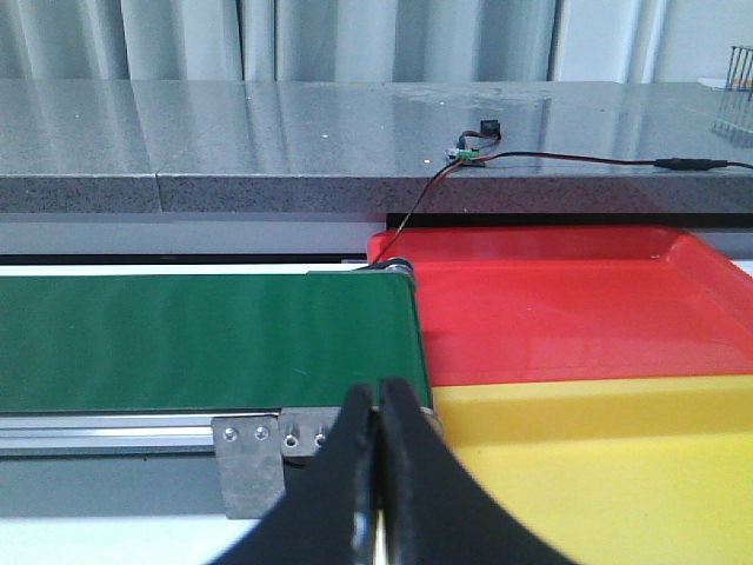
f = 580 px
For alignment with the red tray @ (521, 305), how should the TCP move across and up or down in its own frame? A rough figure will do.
5 inches right / 6 inches down
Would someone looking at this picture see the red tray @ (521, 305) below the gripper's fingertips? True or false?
false
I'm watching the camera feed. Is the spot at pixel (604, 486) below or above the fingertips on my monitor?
below
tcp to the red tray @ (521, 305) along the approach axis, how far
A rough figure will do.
15 inches
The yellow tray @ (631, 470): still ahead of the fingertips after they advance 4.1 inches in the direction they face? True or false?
true
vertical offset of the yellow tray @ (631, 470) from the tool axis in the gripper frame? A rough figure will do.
6 inches down
